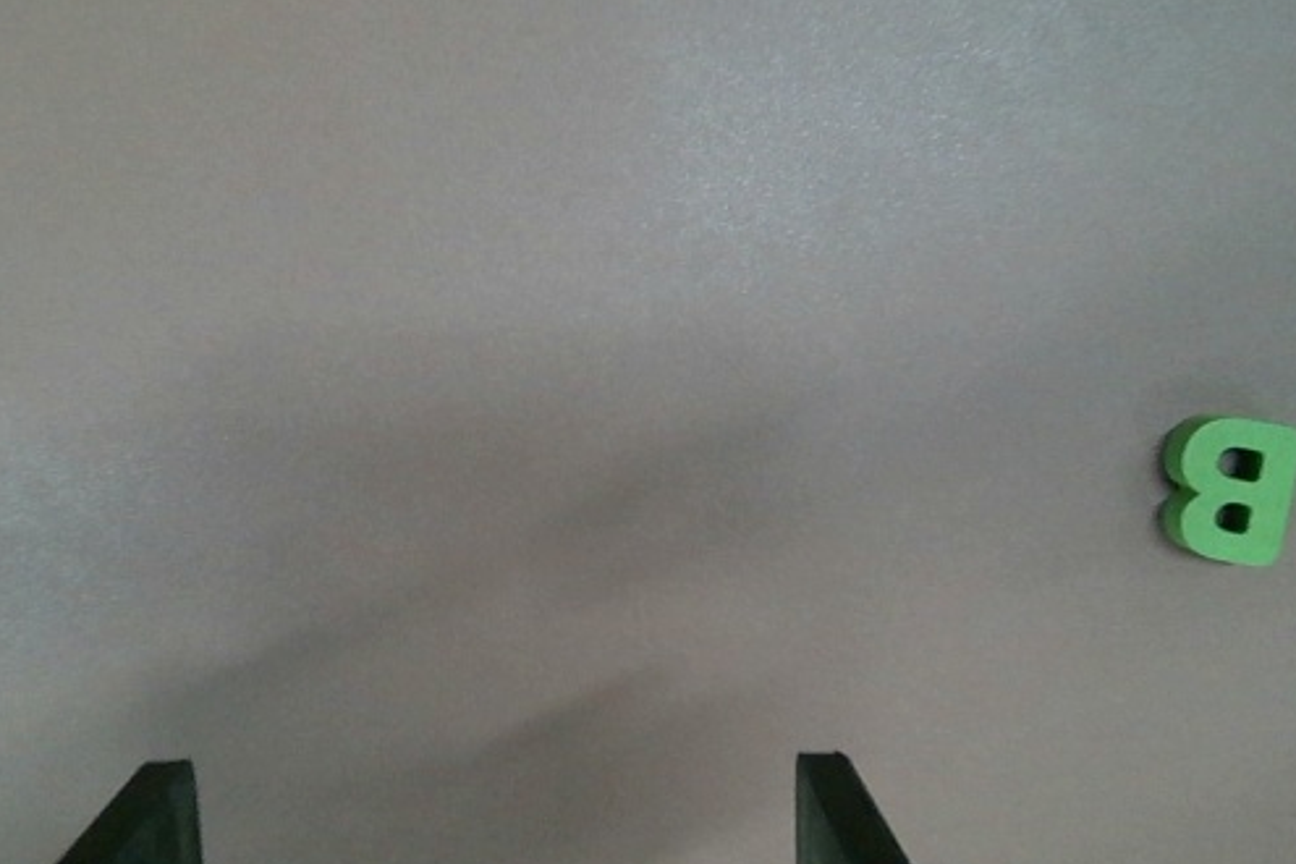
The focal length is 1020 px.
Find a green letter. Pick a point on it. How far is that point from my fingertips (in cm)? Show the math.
Where the fingertips would meet: at (499, 771), depth ≈ 16.4 cm
Green letter: at (1231, 464), depth ≈ 22.2 cm
Forward = object depth − fingertip depth = 22.2 − 16.4 = 5.8 cm
Right of the fingertips ≈ 15.8 cm
Down from the fingertips ≈ -4.6 cm
Distance = √(forward² + right² + down²) = √(5.8² + 15.8² + (-4.6)²) = 17.4 cm
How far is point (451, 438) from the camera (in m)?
0.226
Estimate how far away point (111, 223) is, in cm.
22.4
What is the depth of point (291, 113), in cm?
22.0
